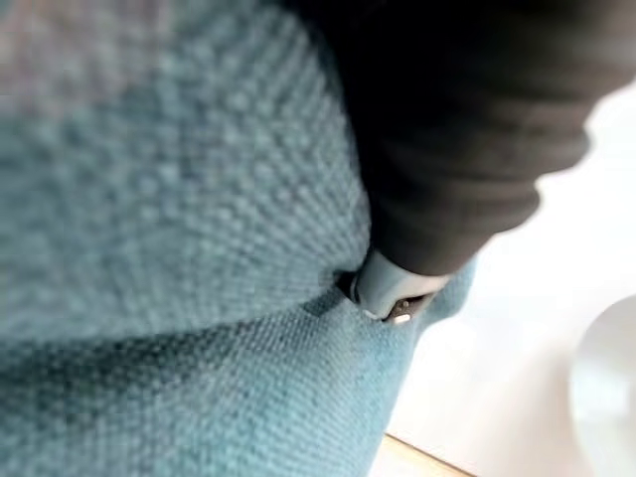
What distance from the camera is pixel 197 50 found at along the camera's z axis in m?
0.049

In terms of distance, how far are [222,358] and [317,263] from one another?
0.033m

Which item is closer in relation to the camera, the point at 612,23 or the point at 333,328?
the point at 612,23

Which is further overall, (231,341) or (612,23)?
(231,341)

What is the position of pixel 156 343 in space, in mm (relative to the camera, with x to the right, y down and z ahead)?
(-37, 21, 66)

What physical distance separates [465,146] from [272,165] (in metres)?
0.037

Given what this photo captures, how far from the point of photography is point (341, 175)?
7.1 centimetres

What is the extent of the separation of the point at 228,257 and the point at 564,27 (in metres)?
0.066

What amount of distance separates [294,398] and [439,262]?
0.188 feet

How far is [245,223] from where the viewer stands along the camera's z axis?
2.43 inches

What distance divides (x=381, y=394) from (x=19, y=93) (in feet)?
0.438

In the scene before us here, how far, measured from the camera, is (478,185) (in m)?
0.061

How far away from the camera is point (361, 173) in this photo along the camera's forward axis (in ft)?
0.247

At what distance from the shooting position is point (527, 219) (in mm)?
70

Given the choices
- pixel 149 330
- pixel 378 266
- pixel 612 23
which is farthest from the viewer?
pixel 378 266

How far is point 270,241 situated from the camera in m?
0.068

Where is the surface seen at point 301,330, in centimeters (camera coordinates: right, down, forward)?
(-0.8, 2.6, 9.2)

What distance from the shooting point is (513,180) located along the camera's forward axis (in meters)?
0.061

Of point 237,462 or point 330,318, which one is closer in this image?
point 237,462

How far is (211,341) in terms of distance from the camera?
0.241ft

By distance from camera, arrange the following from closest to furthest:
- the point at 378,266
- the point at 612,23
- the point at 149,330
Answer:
1. the point at 612,23
2. the point at 149,330
3. the point at 378,266

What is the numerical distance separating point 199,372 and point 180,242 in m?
0.032

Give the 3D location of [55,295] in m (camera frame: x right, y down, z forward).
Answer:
(-0.047, 0.009, 0.053)
